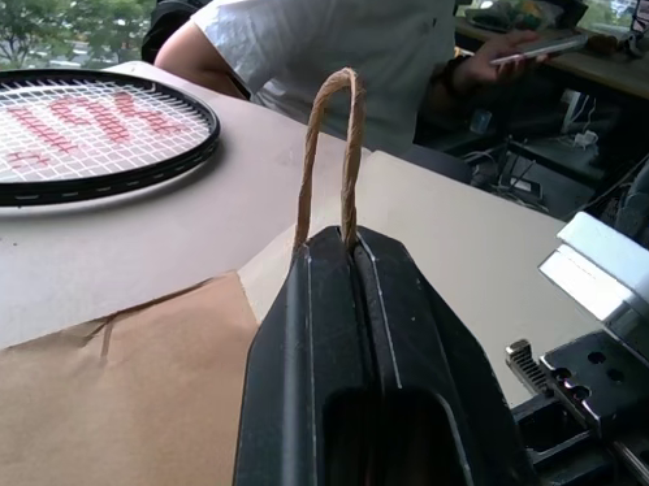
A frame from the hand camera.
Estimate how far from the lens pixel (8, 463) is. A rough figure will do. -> Looks like 221 mm.
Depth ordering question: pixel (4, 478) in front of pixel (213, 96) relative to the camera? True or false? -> true
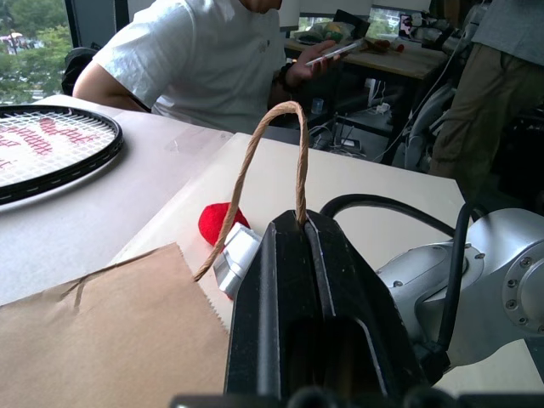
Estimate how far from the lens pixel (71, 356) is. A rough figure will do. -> Looks like 224 mm.
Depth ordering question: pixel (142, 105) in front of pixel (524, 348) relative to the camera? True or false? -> false
